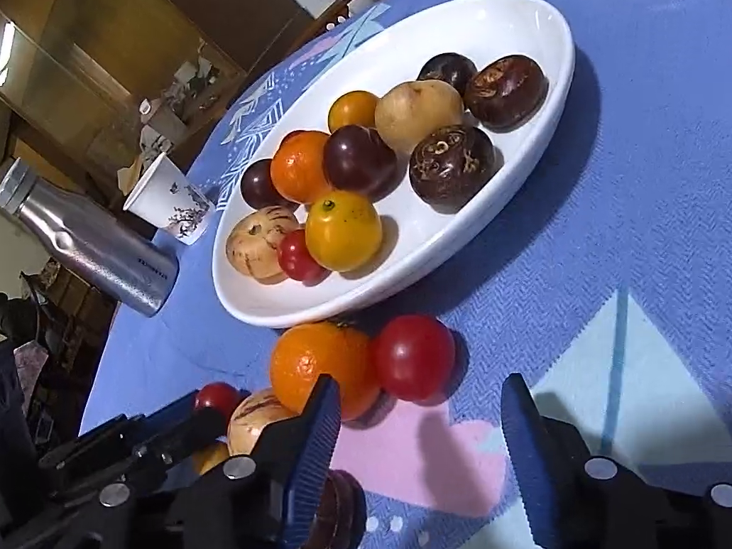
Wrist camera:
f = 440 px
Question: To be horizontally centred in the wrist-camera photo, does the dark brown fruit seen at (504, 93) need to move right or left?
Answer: left

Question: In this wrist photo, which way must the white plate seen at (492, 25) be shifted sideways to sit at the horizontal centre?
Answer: left

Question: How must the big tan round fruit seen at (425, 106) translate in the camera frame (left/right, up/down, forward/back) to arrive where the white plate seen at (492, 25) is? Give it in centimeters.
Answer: right 4.3, up 7.9, forward 4.9

